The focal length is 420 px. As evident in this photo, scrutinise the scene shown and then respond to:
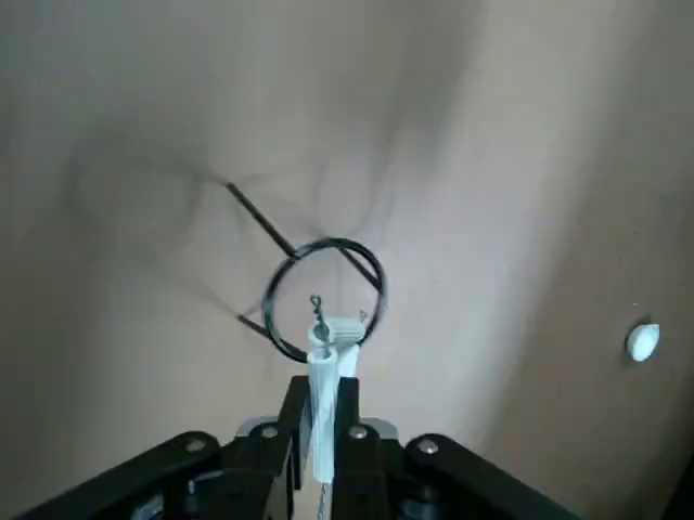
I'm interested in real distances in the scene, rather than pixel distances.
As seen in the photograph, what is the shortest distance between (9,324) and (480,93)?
17.58 inches

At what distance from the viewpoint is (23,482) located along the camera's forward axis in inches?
12.79

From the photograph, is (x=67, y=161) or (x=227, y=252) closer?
(x=67, y=161)

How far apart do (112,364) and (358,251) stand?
230 millimetres

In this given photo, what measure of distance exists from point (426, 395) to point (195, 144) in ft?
1.258

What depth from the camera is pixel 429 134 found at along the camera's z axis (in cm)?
40.7

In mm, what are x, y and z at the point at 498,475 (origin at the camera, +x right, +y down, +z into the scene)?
(33, 47, 93)

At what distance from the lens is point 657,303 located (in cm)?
72.5

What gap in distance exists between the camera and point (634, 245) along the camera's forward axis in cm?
63.6

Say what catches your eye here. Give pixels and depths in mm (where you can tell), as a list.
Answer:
- tripod (324, 299)
- clay triangle (331, 362): 148 mm

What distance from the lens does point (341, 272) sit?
40.5 cm

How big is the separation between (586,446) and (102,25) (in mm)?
902

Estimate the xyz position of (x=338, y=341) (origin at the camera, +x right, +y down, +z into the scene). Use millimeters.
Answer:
(-4, 30, 165)

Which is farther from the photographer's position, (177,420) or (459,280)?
(459,280)

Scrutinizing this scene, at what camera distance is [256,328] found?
0.380 meters

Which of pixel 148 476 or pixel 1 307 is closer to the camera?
pixel 148 476

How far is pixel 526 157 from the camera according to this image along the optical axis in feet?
1.566

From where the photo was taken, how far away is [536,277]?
21.53 inches
